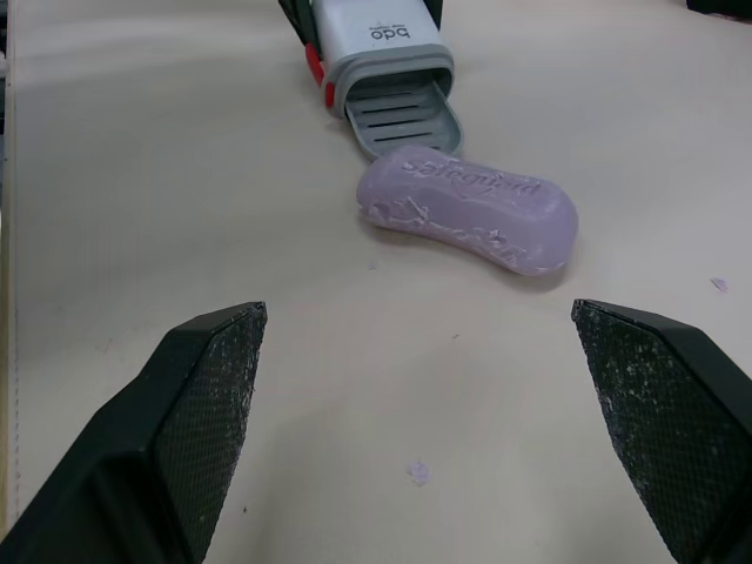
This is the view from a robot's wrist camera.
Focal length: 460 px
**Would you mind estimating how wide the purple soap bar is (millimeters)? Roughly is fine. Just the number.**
32

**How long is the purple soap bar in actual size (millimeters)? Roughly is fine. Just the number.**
82

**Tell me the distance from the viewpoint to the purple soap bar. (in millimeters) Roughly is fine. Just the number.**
162

